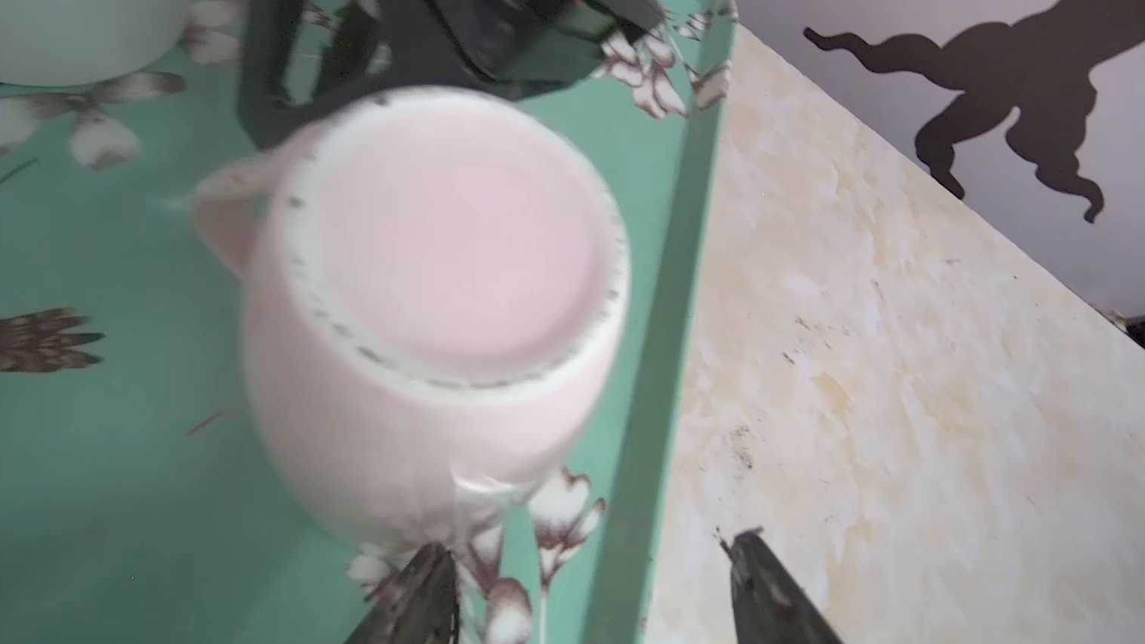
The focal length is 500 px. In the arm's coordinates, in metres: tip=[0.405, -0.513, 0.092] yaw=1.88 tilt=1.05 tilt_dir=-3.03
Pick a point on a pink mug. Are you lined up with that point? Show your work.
Pink mug: at (434, 324)
Where the gripper would land if lowered vertically: (507, 593)
Offset right in the picture ≈ -0.034 m
Offset up in the picture ≈ 0.026 m
Picture right, in the arm's axes = (cos(yaw), sin(yaw)) = (cos(1.88), sin(1.88)) = (-0.304, 0.953)
Picture up, in the arm's axes = (-sin(yaw), cos(yaw)) = (-0.953, -0.304)
Move = offset right × picture right + offset up × picture up = -0.034 × (-0.304, 0.953) + 0.026 × (-0.953, -0.304) = (-0.014, -0.040) m
New position = tip + move = (0.405, -0.513) + (-0.014, -0.040) = (0.391, -0.553) m
Distance to move = √((-0.014)² + (-0.040)²) = 0.042 m
Lined up (within 0.02 m)? 0.042 ≥ 0.02, so no
